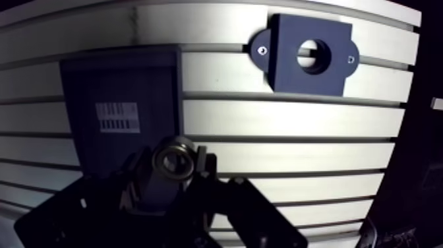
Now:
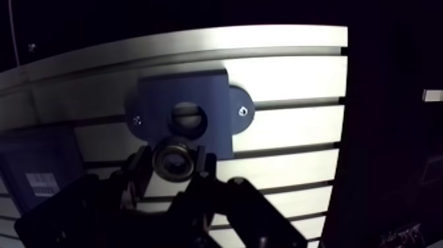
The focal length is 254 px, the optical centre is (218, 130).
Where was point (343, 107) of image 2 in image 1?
[412, 74]
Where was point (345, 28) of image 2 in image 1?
[420, 12]
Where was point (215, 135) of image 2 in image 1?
[334, 73]
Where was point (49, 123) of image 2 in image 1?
[151, 44]
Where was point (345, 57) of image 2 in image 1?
[418, 35]
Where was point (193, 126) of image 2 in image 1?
[308, 66]
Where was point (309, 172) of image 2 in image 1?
[382, 126]
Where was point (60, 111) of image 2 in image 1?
[170, 32]
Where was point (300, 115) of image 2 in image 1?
[384, 74]
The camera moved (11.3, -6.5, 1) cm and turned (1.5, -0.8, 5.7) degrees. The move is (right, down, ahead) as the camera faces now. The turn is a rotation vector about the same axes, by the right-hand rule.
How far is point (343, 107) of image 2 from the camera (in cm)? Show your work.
In image 1: (412, 74)
Lens distortion: too large to triangulate
Estimated depth ≈ 23.4 cm
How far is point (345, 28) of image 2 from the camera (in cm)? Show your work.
In image 1: (420, 12)
Lens distortion: too large to triangulate
Estimated depth ≈ 20.1 cm
